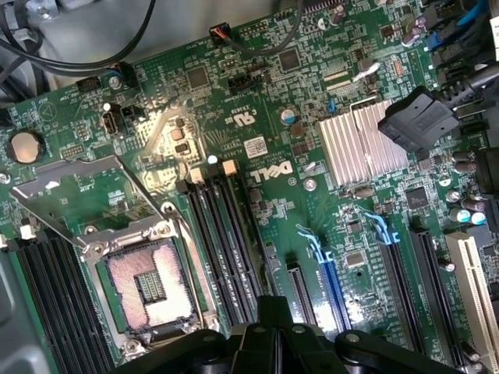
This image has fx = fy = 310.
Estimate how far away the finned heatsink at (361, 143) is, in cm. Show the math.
Real span ≈ 4.3 cm
Edge pixels: (352, 109), (372, 178)
Span in the image = sqrt((372 - 352)^2 + (178 - 109)^2) = 72 px
Depth = focal length * real span / span in the image = 310 * 4.3 / 72 = 18.5 cm
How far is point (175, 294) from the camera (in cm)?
20.7
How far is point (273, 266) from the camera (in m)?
0.204
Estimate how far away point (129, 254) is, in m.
0.205
